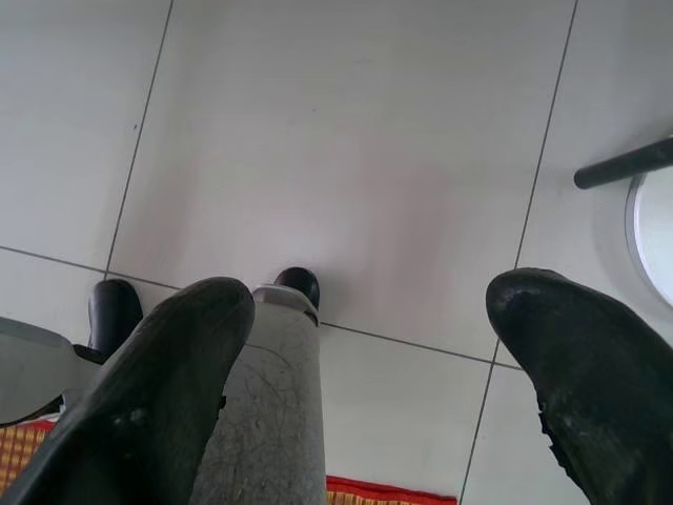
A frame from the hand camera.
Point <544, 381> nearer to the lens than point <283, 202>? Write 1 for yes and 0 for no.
1
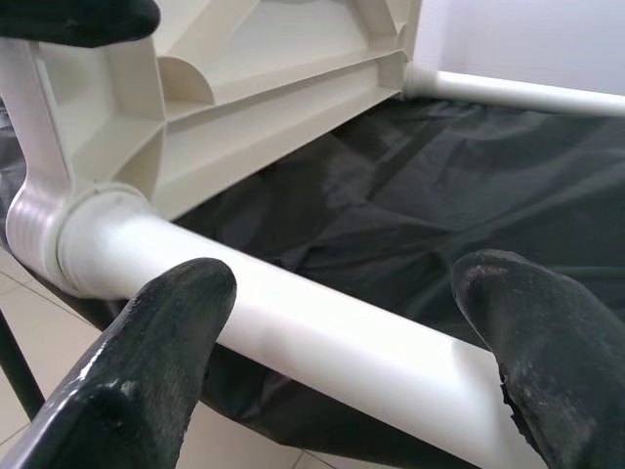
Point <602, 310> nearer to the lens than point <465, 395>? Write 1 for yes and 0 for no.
1
